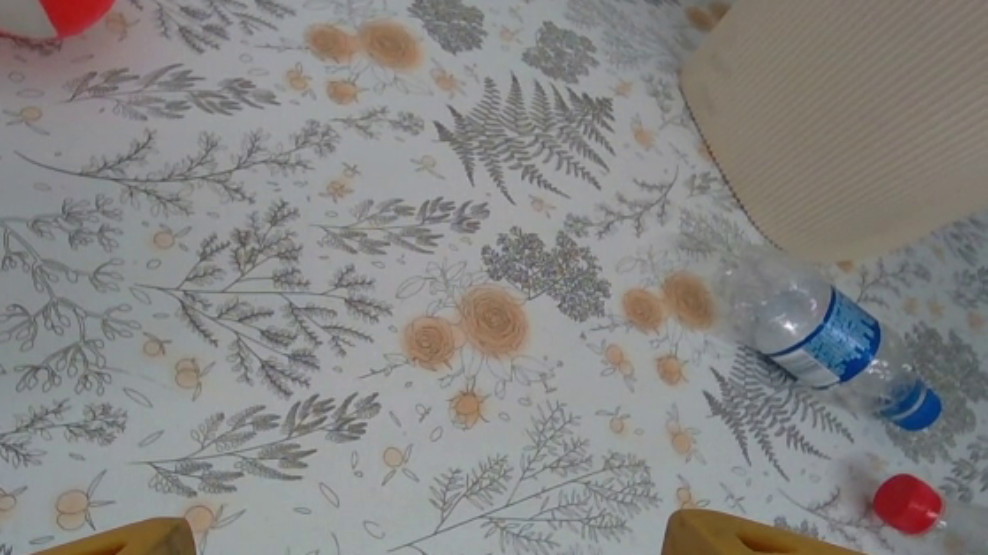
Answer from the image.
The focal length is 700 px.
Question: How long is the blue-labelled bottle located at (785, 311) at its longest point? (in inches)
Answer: Maybe 6.2 inches.

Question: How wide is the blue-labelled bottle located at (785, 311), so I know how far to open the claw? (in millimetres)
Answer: 57 millimetres

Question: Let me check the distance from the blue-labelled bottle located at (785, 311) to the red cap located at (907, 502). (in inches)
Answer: Looks like 5.0 inches.

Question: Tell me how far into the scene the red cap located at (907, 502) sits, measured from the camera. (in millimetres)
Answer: It's roughly 395 millimetres from the lens.

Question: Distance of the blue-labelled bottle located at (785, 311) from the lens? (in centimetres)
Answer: Its depth is about 40.9 centimetres.

